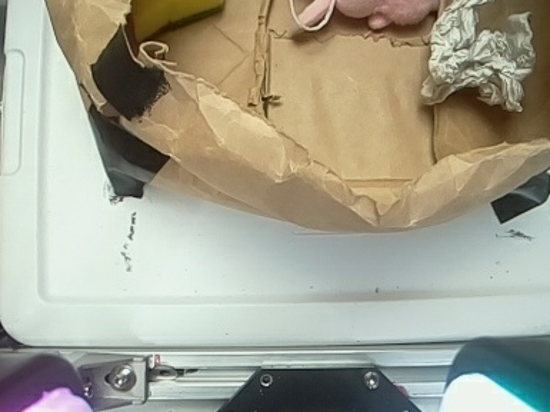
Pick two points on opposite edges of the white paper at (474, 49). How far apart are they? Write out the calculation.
Real span ≈ 5.7 cm
Edge pixels: (429, 42), (534, 60)
Apparent span = √((534 − 429)² + (60 − 42)²) = 107 px
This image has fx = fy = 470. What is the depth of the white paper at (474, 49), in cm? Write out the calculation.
Distance = focal length × real span / apparent span = 470 × 5.7 / 107 = 25.0 cm
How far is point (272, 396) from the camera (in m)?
0.265
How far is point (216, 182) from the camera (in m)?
0.190
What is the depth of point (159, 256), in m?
0.287
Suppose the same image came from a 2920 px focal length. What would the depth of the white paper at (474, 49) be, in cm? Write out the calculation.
Distance = focal length × real span / apparent span = 2920 × 5.7 / 107 = 155.6 cm
